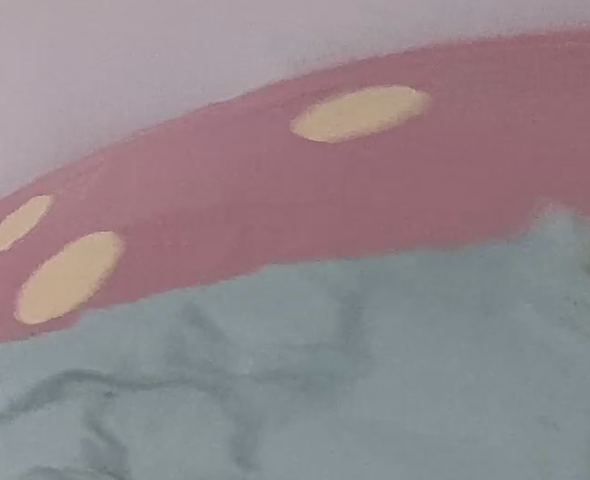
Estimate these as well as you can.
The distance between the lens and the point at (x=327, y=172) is 397 millimetres.
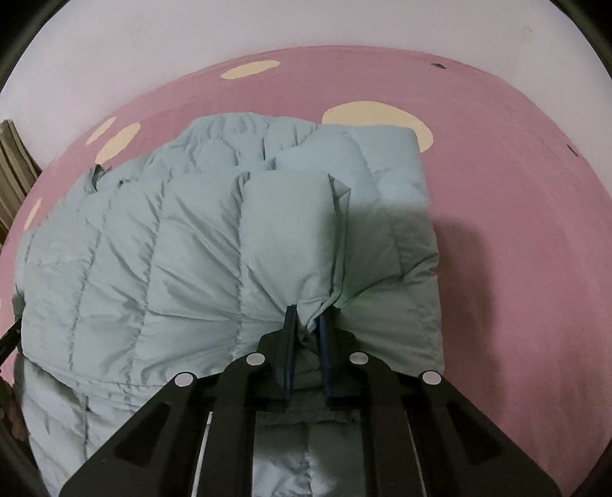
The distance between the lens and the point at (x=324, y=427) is 89 millimetres.
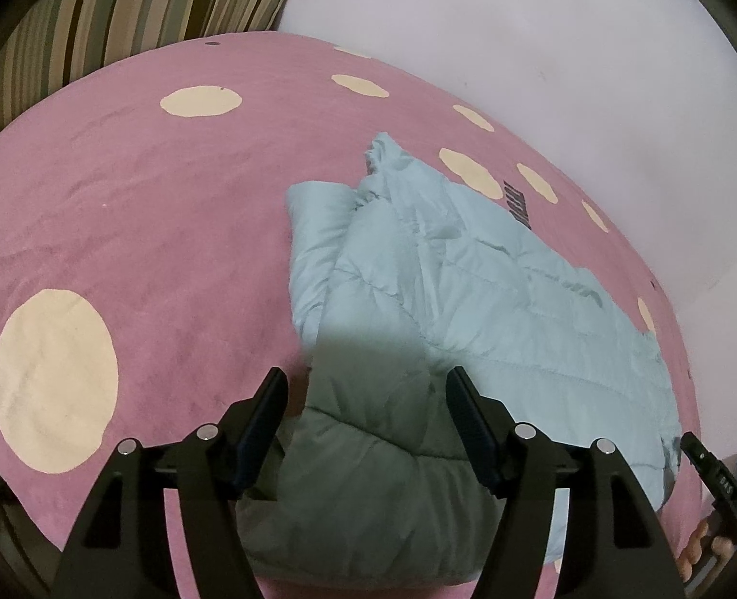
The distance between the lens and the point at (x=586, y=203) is 618 millimetres.
